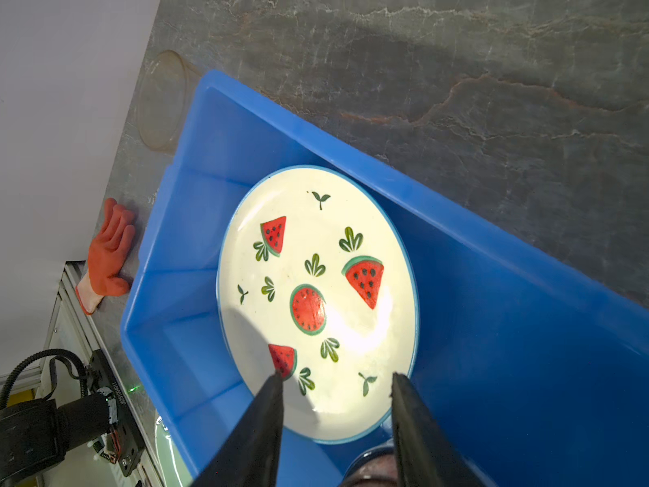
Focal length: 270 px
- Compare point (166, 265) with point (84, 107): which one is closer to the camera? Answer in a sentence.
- Of point (166, 265) and point (84, 107), nearest the camera position is point (166, 265).
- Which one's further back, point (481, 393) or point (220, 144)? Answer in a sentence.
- Comparing point (220, 144) and point (481, 393), the more distant object is point (220, 144).
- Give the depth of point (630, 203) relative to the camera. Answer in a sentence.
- Point (630, 203) sits 14.8 cm from the camera.
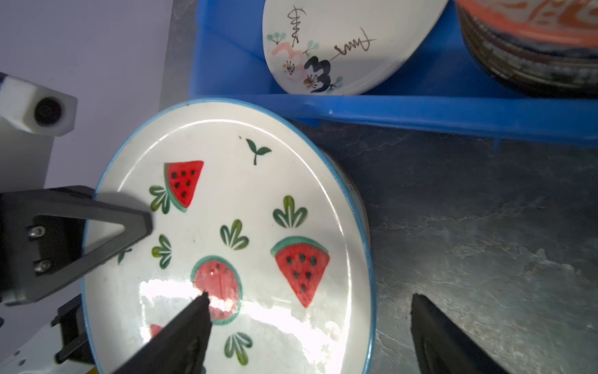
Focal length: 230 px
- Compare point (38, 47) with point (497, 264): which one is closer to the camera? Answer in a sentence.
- Of point (38, 47) and point (497, 264), nearest the camera position is point (497, 264).
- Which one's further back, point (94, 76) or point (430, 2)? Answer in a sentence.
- Comparing point (430, 2) and point (94, 76), the more distant object is point (94, 76).
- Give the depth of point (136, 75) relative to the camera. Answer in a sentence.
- Point (136, 75) sits 52.1 cm from the camera.
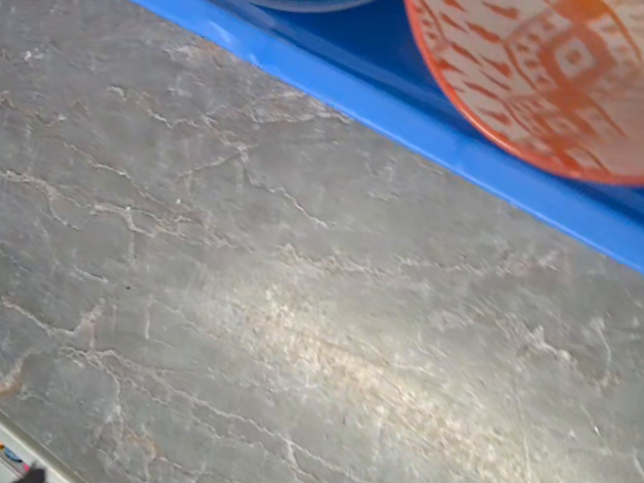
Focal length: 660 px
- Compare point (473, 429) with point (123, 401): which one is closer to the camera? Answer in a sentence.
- Of point (473, 429) and point (123, 401), nearest the camera position is point (473, 429).
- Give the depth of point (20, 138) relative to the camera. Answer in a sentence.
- Point (20, 138) sits 40.7 cm from the camera.
